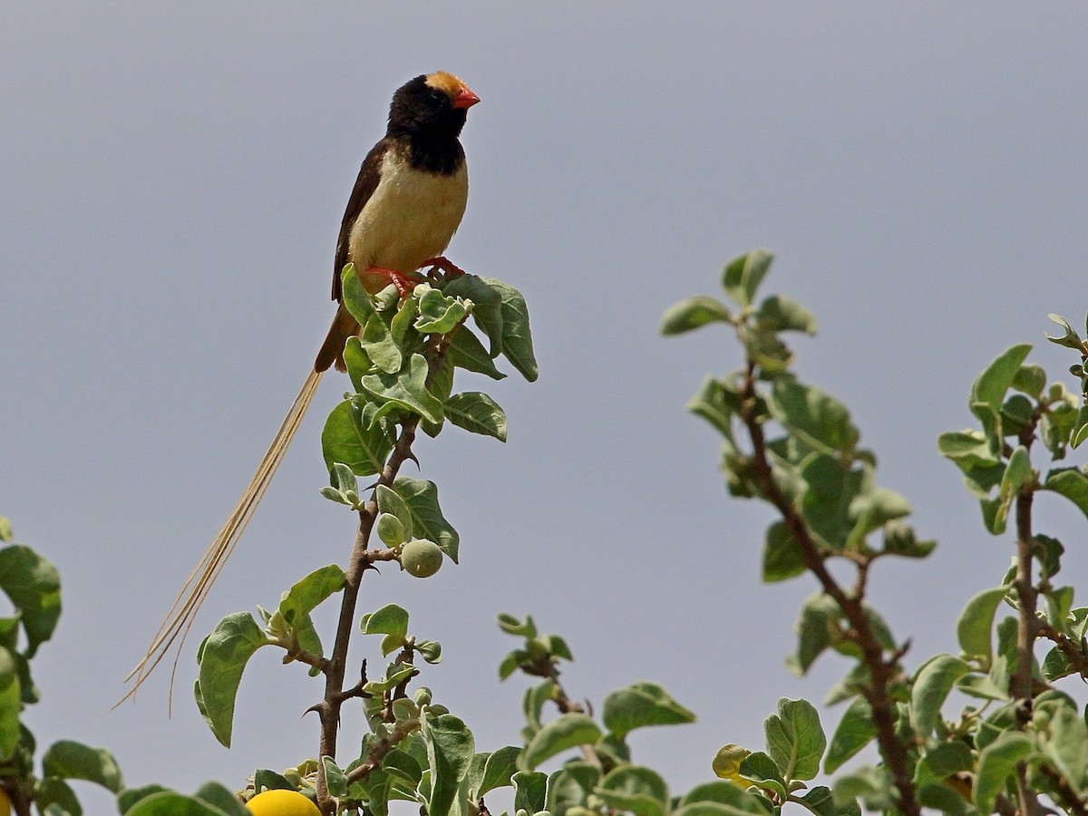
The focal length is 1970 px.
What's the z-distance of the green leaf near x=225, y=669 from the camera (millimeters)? 698 millimeters
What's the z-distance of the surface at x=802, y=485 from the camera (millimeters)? 538 millimeters
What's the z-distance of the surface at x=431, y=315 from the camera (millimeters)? 741 millimeters
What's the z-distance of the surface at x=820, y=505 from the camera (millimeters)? 538 millimeters
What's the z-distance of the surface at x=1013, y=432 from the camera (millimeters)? 591 millimeters
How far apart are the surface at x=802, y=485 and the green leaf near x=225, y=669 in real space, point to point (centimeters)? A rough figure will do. 25 centimeters
